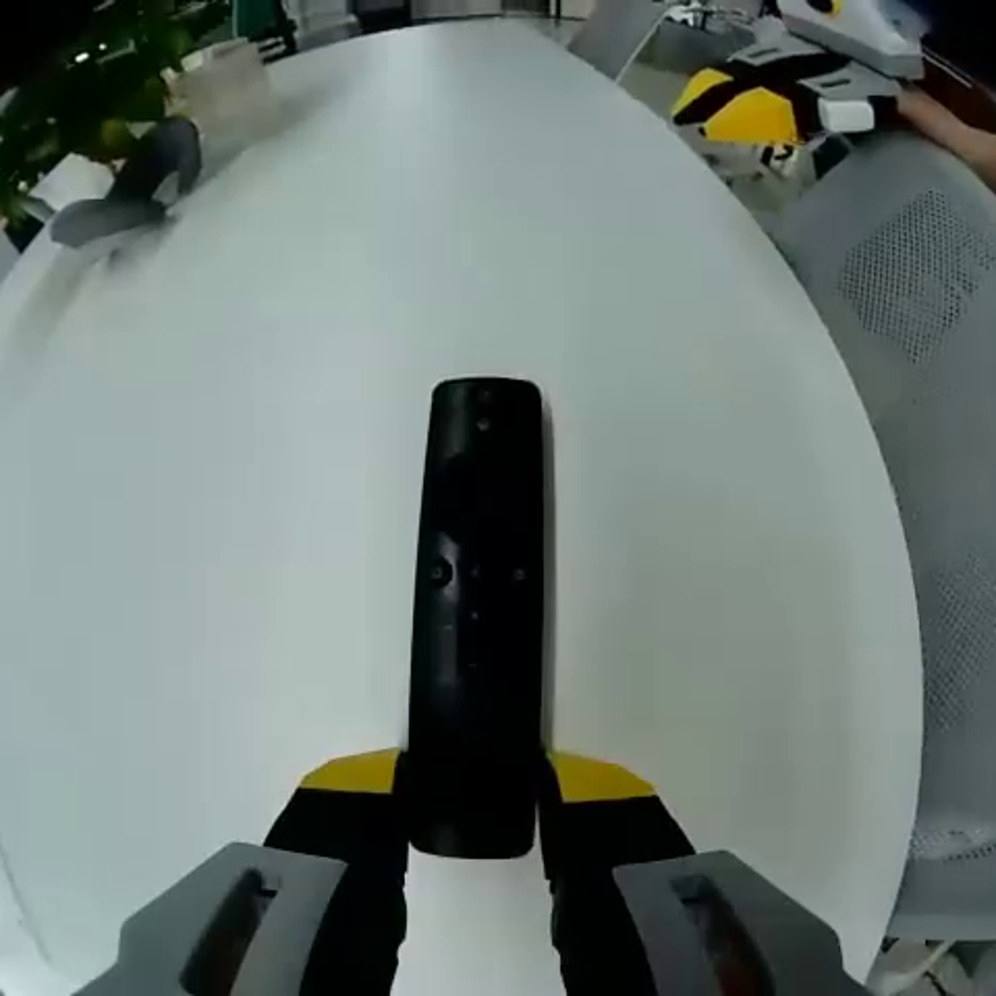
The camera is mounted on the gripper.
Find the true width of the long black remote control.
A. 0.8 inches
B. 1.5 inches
B.

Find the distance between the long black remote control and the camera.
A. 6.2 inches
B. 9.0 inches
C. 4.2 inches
C.

